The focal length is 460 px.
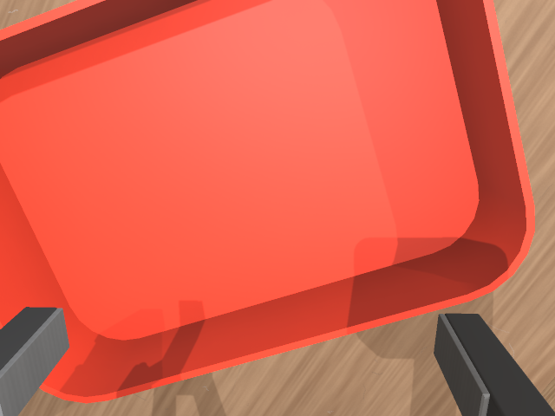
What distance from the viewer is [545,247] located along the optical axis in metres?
0.27

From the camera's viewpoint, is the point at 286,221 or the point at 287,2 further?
the point at 286,221

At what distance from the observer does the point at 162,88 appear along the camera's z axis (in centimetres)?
25.0

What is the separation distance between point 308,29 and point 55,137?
0.15m

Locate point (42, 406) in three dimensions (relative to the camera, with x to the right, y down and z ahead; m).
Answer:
(-0.159, 0.134, 0.310)

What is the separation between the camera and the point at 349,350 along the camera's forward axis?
29.1 cm

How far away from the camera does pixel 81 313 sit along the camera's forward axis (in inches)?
11.30

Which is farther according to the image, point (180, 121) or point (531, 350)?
point (531, 350)

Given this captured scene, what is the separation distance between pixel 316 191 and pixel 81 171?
0.14 metres

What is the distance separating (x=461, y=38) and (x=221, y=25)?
0.394 feet

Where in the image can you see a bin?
(251,177)

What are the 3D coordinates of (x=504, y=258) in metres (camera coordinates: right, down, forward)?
(0.108, 0.024, 0.218)

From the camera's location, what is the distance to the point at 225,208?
0.874ft

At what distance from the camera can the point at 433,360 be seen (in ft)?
0.95

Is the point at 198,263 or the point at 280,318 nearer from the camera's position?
the point at 280,318

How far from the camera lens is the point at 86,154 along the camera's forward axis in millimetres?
261

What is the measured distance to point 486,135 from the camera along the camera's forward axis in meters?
0.22

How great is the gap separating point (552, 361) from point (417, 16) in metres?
0.23
